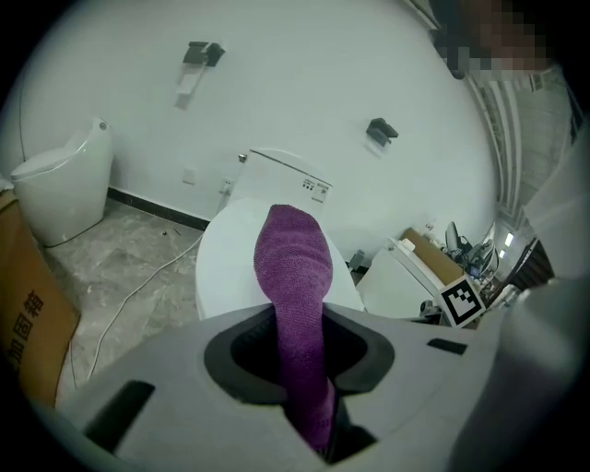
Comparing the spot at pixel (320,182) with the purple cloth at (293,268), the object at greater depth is the spot at pixel (320,182).
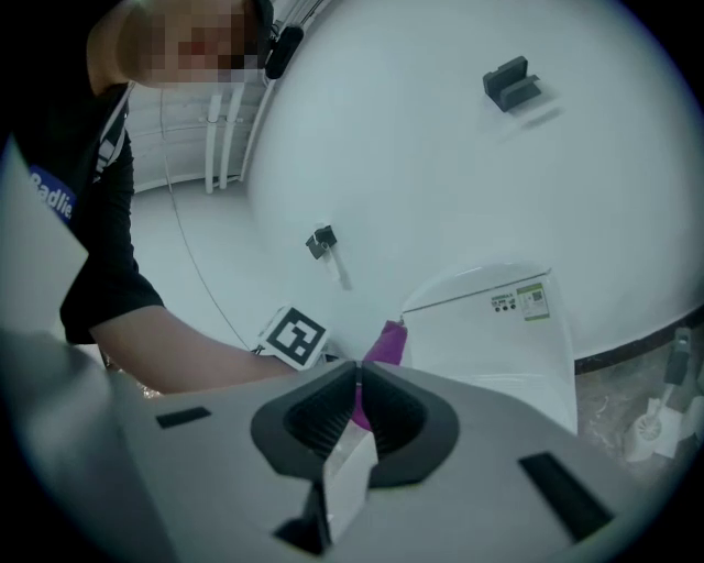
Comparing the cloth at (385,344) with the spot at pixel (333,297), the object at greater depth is the spot at pixel (333,297).
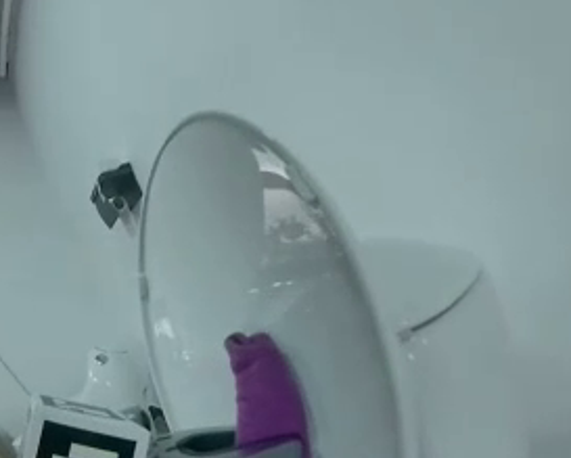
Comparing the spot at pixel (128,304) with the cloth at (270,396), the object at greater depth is the spot at pixel (128,304).
